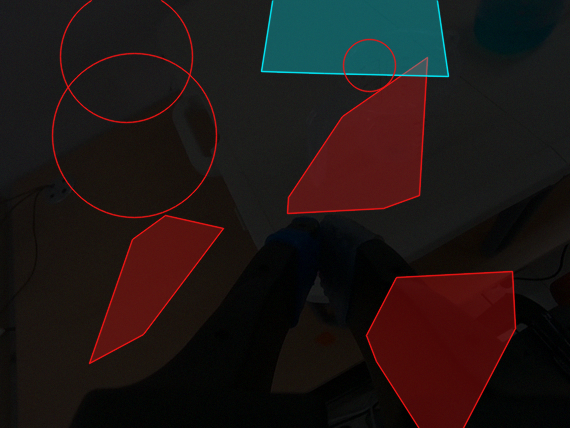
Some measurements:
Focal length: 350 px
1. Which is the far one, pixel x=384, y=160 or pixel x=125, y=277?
Pixel x=125, y=277.
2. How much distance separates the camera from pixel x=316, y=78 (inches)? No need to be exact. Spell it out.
Sixteen inches.
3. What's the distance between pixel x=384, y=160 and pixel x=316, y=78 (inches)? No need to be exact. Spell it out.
Six inches.
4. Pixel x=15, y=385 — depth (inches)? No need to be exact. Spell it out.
Twenty-two inches.
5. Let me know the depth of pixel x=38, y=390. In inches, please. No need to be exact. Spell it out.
Twenty-two inches.
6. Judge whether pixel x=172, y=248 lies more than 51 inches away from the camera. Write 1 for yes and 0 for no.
0
